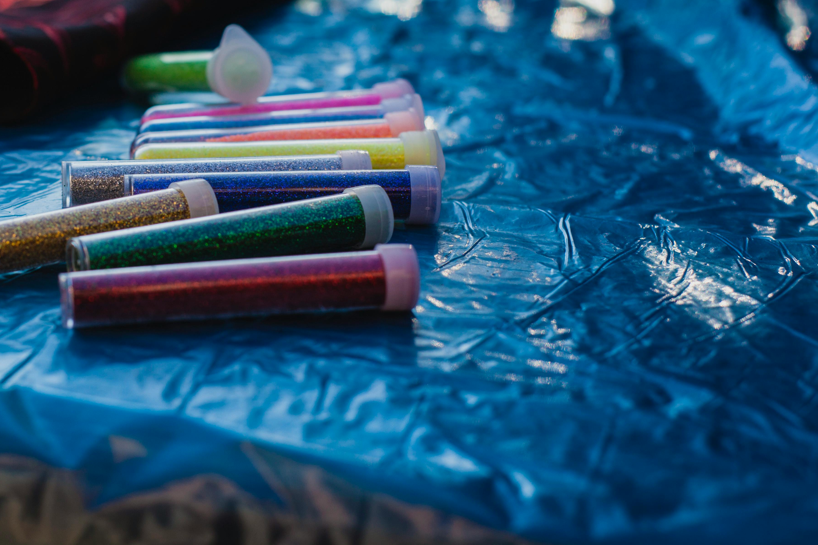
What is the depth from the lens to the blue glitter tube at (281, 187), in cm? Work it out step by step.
Edge pixels: (124, 195), (442, 195)
Physical size across the view ≈ 7.3 cm
Size in pixels = 442 − 124 = 318 px
Focal length ≈ 2040 px
Distance = focal length × physical size / size in pixels = 2040 × 7.3 / 318 = 46.8 cm
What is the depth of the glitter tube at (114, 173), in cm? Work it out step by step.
Edge pixels: (61, 183), (371, 167)
Physical size across the view ≈ 7.3 cm
Size in pixels = √((371 − 61)² + (183 − 167)²) = 310 px
Distance = focal length × physical size / size in pixels = 2040 × 7.3 / 310 = 48.0 cm
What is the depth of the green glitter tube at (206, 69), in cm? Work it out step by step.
Edge pixels: (124, 65), (270, 81)
Physical size across the view ≈ 3.9 cm
Size in pixels = √((270 − 124)² + (81 − 65)²) = 147 px
Distance = focal length × physical size / size in pixels = 2040 × 3.9 / 147 = 54.1 cm
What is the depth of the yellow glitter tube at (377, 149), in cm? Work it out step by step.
Edge pixels: (143, 145), (444, 162)
Physical size across the view ≈ 7.3 cm
Size in pixels = √((444 − 143)² + (162 − 145)²) = 301 px
Distance = focal length × physical size / size in pixels = 2040 × 7.3 / 301 = 49.5 cm
